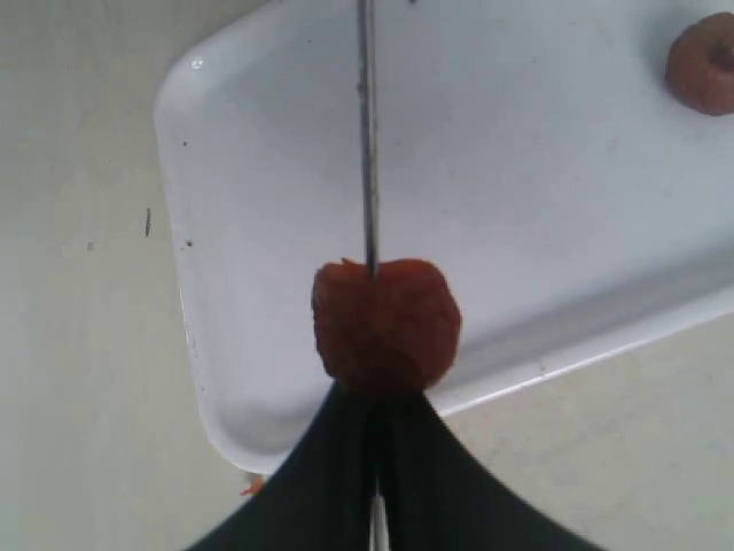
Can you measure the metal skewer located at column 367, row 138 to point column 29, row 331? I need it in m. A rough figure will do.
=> 0.18
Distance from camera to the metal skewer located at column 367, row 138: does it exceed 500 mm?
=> No
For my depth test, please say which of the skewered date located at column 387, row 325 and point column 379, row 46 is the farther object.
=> point column 379, row 46
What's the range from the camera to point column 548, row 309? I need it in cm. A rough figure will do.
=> 18
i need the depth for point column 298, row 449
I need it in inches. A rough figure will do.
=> 3
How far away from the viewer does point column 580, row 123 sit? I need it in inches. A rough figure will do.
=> 8
